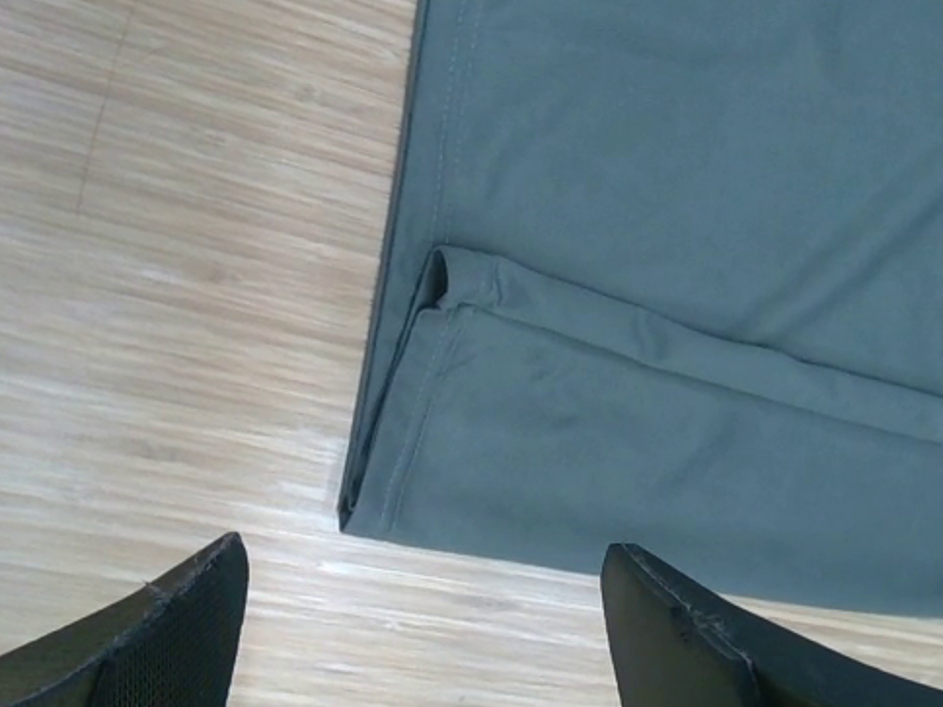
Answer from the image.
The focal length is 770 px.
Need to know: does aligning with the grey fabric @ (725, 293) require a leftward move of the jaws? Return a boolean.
false

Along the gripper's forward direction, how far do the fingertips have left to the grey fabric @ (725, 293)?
Close to 0.169 metres.

